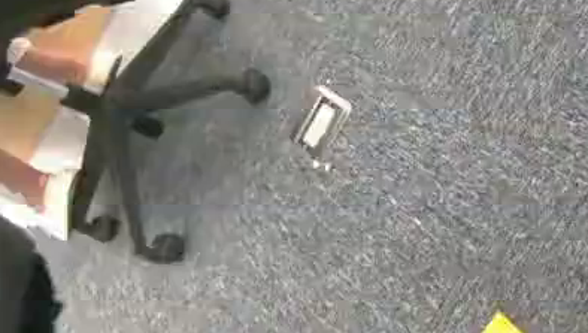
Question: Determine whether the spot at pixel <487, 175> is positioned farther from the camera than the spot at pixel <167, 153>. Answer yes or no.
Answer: no

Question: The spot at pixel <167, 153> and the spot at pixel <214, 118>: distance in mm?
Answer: 139 mm

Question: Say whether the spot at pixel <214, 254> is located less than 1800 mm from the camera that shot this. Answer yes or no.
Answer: yes

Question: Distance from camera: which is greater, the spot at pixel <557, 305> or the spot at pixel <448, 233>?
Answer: the spot at pixel <448, 233>

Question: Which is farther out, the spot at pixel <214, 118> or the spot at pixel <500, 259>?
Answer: the spot at pixel <214, 118>

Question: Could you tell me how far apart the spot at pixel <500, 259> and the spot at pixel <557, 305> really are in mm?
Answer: 83 mm

